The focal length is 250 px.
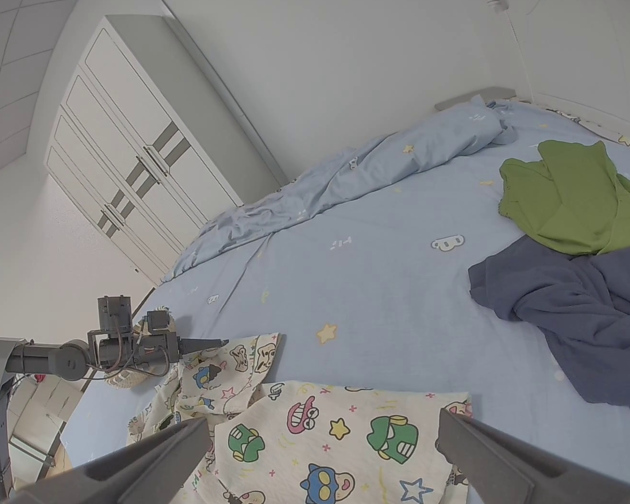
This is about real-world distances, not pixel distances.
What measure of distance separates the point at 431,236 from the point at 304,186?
570mm

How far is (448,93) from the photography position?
129.3cm

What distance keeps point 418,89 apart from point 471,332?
1601 millimetres

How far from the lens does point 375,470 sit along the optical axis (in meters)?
0.16

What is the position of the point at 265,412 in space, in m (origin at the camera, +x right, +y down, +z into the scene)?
(-0.063, 0.197, 0.267)

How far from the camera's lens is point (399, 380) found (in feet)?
0.77

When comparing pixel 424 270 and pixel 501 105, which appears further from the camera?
pixel 501 105

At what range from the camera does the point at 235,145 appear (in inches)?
62.08

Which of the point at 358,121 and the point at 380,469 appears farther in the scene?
the point at 358,121

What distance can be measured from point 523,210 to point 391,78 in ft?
4.73

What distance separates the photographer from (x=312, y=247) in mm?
598

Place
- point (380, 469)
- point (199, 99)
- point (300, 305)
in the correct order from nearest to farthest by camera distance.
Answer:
point (380, 469) < point (300, 305) < point (199, 99)

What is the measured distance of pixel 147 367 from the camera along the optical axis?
32.9 cm

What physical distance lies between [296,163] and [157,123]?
952 millimetres

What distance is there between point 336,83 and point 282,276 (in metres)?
1.43

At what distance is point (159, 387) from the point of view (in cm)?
43.5

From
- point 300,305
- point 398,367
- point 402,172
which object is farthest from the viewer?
point 402,172

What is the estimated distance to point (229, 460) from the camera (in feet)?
0.74

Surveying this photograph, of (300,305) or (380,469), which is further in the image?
(300,305)

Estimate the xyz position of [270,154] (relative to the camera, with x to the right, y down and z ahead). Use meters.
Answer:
(-0.323, -0.713, 1.785)

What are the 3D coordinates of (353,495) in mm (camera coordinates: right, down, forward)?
(33, 206, 149)

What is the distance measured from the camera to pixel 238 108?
162.1 centimetres

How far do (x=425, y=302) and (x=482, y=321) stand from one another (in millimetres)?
80
